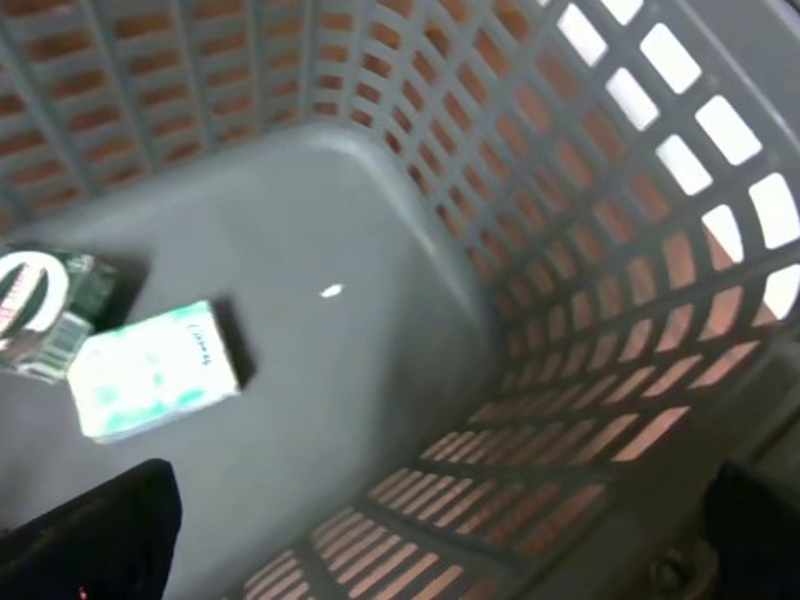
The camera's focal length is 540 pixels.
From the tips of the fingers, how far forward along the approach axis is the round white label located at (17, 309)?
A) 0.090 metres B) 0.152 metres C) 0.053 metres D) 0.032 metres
B
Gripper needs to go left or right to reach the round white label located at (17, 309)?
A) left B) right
A
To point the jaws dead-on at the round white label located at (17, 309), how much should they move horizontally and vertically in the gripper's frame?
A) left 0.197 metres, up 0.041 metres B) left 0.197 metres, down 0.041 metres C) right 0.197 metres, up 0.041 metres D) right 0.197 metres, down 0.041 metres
B
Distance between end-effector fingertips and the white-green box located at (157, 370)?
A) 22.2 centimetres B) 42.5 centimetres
A
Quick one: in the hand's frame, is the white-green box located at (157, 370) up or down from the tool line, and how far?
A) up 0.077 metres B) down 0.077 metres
B
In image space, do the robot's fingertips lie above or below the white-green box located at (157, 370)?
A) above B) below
B
